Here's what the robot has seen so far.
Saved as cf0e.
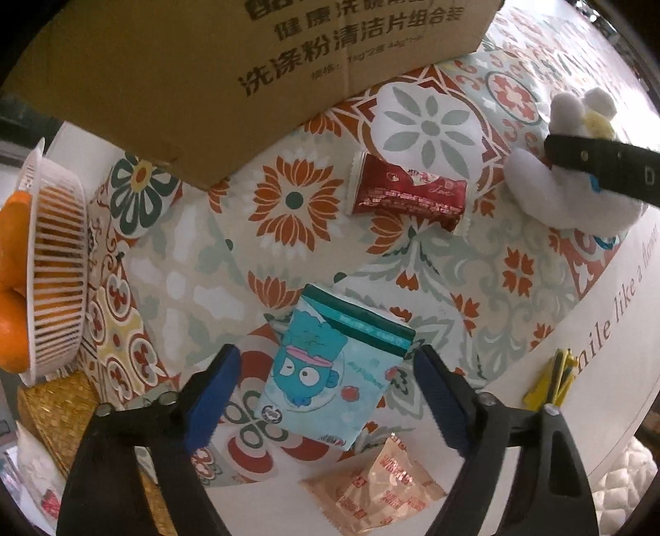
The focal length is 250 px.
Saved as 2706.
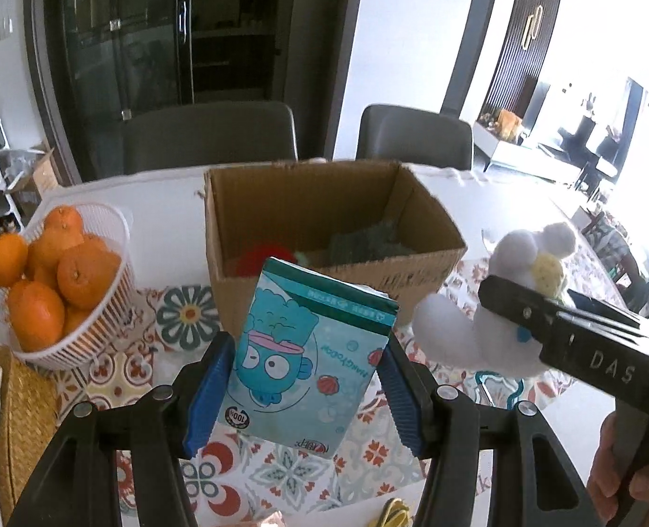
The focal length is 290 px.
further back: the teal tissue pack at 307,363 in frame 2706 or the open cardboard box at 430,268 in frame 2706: The open cardboard box.
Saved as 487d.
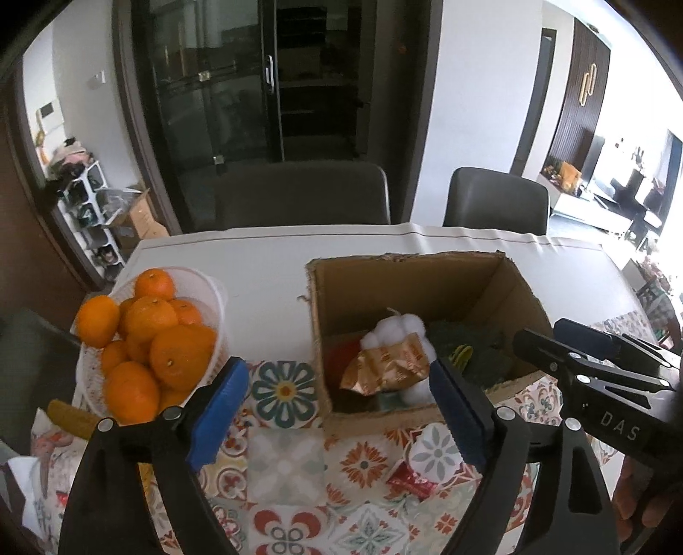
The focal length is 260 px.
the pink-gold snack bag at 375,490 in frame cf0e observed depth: 10.2 cm.
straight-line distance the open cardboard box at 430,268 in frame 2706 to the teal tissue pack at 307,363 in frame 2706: 18.8 cm.
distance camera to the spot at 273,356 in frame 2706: 9.7 cm.
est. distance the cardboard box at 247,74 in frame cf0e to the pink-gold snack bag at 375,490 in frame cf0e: 20.7 cm.
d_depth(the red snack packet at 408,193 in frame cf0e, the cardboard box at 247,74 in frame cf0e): 3.6 cm.
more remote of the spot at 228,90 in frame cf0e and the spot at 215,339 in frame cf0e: The spot at 215,339 in frame cf0e.
